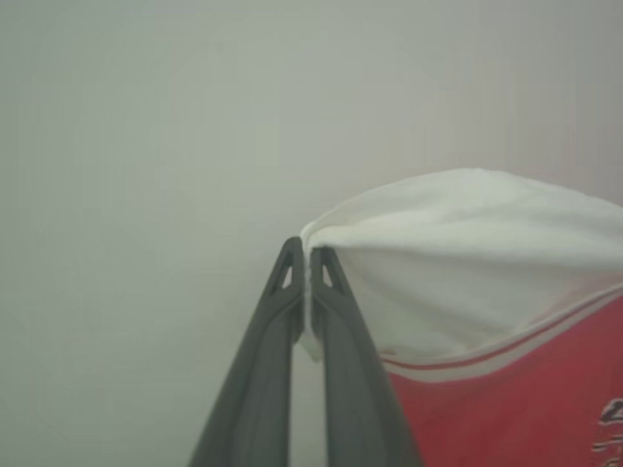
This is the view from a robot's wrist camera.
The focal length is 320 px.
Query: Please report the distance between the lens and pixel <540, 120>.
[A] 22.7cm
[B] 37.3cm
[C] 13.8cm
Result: [A] 22.7cm
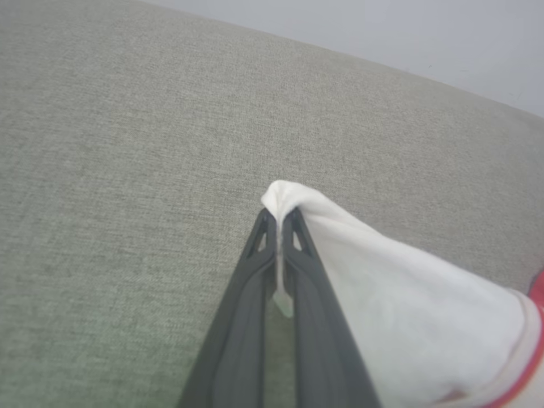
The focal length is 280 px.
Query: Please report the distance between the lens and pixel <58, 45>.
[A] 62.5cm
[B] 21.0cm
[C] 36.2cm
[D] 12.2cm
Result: [B] 21.0cm
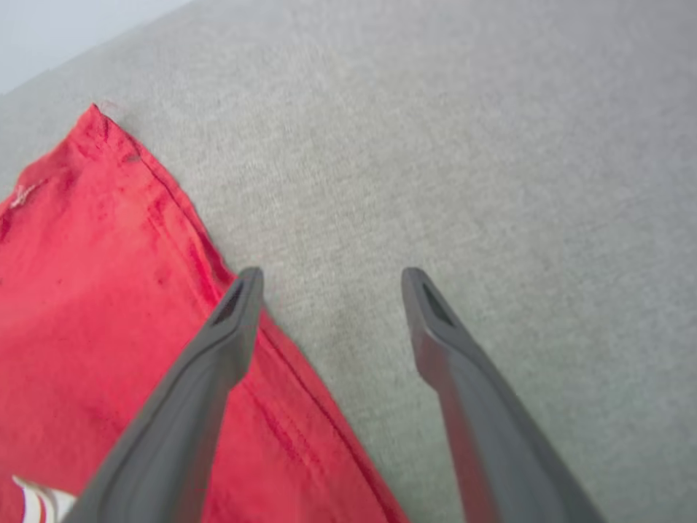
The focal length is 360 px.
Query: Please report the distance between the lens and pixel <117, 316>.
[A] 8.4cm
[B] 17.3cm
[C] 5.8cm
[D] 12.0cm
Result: [B] 17.3cm
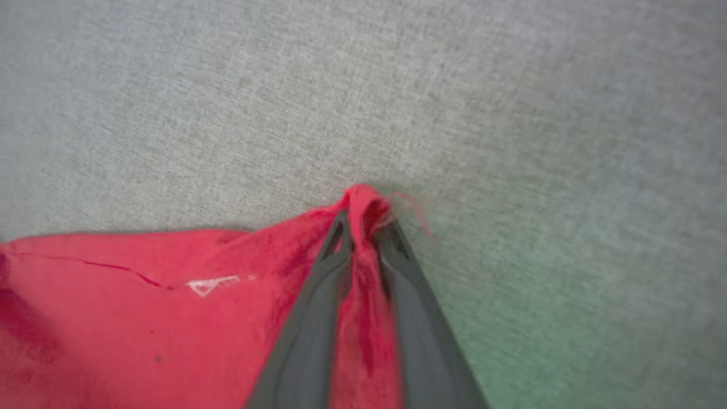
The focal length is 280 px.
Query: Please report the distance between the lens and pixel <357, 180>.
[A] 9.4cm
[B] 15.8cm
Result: [A] 9.4cm
